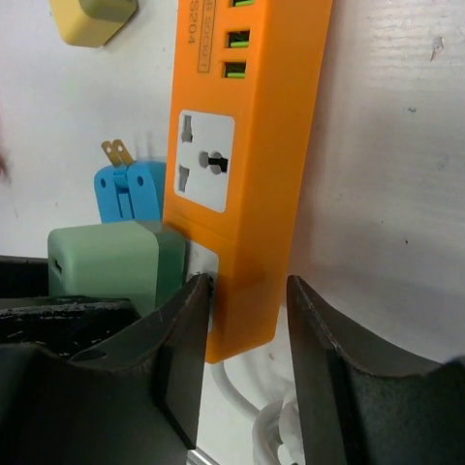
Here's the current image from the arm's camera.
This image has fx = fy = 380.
Operator: If you nudge a selection box from the plug to the strip on this image using arrow keys, do you press left or right?
Robot: right
Operator: Which half of the picture would contain the plug, left or right, after a flip that keeps the left and right edges where they are?
Robot: left
Operator: If two balls were rolled at equal speed straight from the camera, one to the yellow adapter and one to the plug, which object would be hit first, the yellow adapter or the plug?
Robot: the plug
Operator: From the camera's view, which side of the yellow adapter, left or right, is farther from the gripper?
Robot: left
Operator: Compared with the yellow adapter, which side edge of the frame is the strip farther from, right or left?
Robot: left
Operator: If you scatter-plot the objects' pixel coordinates on matplotlib's default y-up axes without inverting them, which of the strip or the yellow adapter is plotted higher?
Robot: the strip
